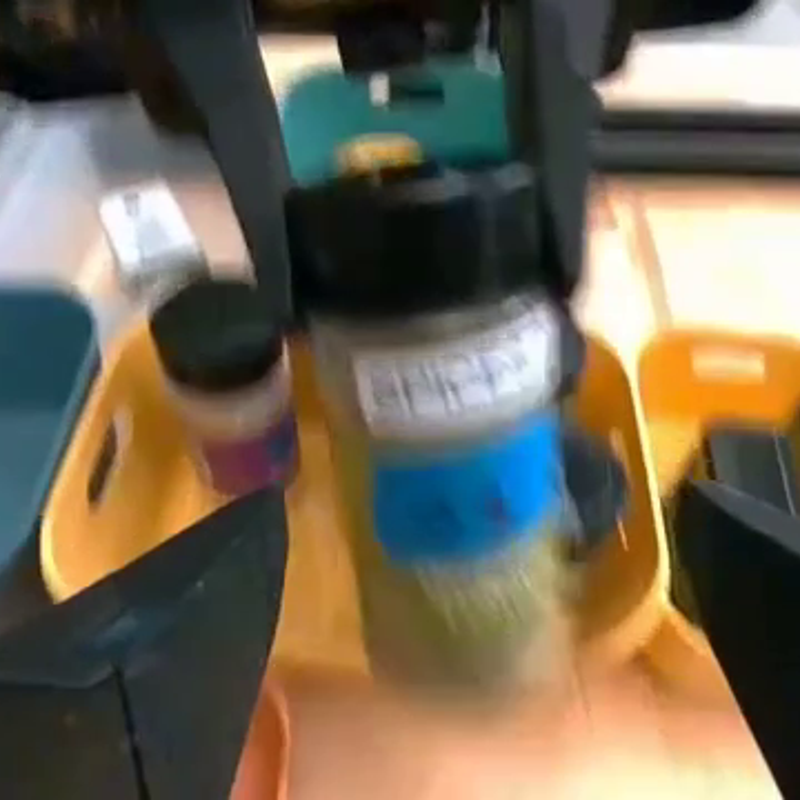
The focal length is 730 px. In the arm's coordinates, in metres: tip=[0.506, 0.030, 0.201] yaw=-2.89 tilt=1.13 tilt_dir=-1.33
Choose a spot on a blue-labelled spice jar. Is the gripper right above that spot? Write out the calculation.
Blue-labelled spice jar: pixel (443, 447)
Spot straight below the gripper: (451, 667)
Offset right in the image ≈ -0.003 m
Offset up in the image ≈ 0.022 m
Image right, in the arm's axes = (cos(yaw), sin(yaw)) = (cos(-2.89), sin(-2.89)) = (-0.969, -0.249)
Image up, in the arm's axes = (-sin(yaw), cos(yaw)) = (0.249, -0.969)
Move = offset right × image right + offset up × image up = -0.003 × (-0.969, -0.249) + 0.022 × (0.249, -0.969) = (0.008, -0.021) m
Goal = tip + move = (0.506, 0.030) + (0.008, -0.021) = (0.514, 0.009) m
Length of the move = √(0.008² + (-0.021)²) = 0.022 m
Lined up (within 0.02 m)? 0.022 ≥ 0.02, so no
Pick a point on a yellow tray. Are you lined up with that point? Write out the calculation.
Yellow tray: pixel (101, 476)
Spot straight below the gripper: (451, 667)
Offset right in the image ≈ -0.119 m
Offset up in the image ≈ 0.102 m
Image right, in the arm's axes = (cos(yaw), sin(yaw)) = (cos(-2.89), sin(-2.89)) = (-0.969, -0.249)
Image up, in the arm's axes = (-sin(yaw), cos(yaw)) = (0.249, -0.969)
Move = offset right × image right + offset up × image up = -0.119 × (-0.969, -0.249) + 0.102 × (0.249, -0.969) = (0.141, -0.069) m
Goal = tip + move = (0.506, 0.030) + (0.141, -0.069) = (0.647, -0.039) m
Length of the move = √(0.141² + (-0.069)²) = 0.157 m
Lined up (within 0.02 m)? 0.157 ≥ 0.02, so no
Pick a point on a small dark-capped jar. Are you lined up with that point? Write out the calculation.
Small dark-capped jar: pixel (227, 387)
Spot straight below the gripper: (451, 667)
Offset right in the image ≈ -0.070 m
Offset up in the image ≈ 0.115 m
Image right, in the arm's axes = (cos(yaw), sin(yaw)) = (cos(-2.89), sin(-2.89)) = (-0.969, -0.249)
Image up, in the arm's axes = (-sin(yaw), cos(yaw)) = (0.249, -0.969)
Move = offset right × image right + offset up × image up = -0.070 × (-0.969, -0.249) + 0.115 × (0.249, -0.969) = (0.096, -0.094) m
Goal = tip + move = (0.506, 0.030) + (0.096, -0.094) = (0.602, -0.064) m
Length of the move = √(0.096² + (-0.094)²) = 0.134 m
Lined up (within 0.02 m)? 0.134 ≥ 0.02, so no
